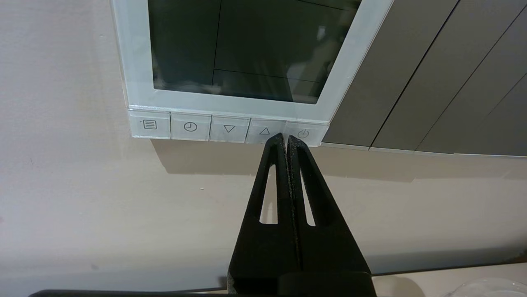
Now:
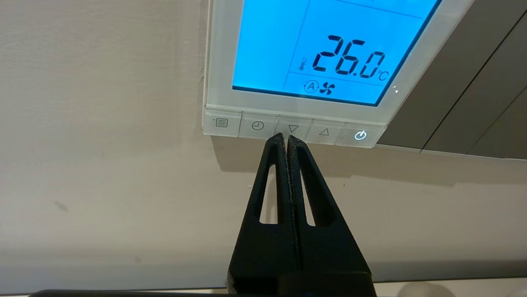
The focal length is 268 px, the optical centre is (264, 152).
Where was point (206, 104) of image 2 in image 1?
[129, 105]
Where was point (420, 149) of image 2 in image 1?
[369, 147]
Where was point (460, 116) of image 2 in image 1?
[403, 112]
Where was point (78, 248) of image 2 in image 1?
[23, 260]
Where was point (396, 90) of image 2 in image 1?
[333, 87]
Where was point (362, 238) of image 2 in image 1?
hidden
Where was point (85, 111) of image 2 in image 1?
[0, 114]
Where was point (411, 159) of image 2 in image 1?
[365, 155]
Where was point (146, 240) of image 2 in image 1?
[99, 247]
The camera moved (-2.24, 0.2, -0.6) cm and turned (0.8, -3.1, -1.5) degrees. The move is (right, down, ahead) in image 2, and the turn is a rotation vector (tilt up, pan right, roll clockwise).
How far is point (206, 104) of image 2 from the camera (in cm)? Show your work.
Same point in image 1: (129, 105)
Lens distortion: small
Without the rotation = (129, 105) rotated by (-0.8, 3.1, 1.5) degrees = (148, 107)
Disparity in x = 148 - 206 = -58 px
Pixels from centre = 148 - 264 = -116 px
Depth = (focal length * move right - pixels from centre * move ahead) / disparity = (268 * (-2.24) - (-116) * (-0.6)) / (-58) = (-600.32 - 69.6) / (-58) = -669.92 / (-58) = 11.6 cm
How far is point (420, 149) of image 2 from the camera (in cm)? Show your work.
Same point in image 1: (369, 147)
Lens distortion: small
Without the rotation = (369, 147) rotated by (-0.8, 3.1, 1.5) degrees = (386, 154)
Disparity in x = 386 - 420 = -34 px
Pixels from centre = 386 - 264 = 122 px
Depth = (focal length * move right - pixels from centre * move ahead) / disparity = (268 * (-2.24) - 122 * (-0.6)) / (-34) = (-600.32 - (-73.2)) / (-34) = -527.12 / (-34) = 15.5 cm
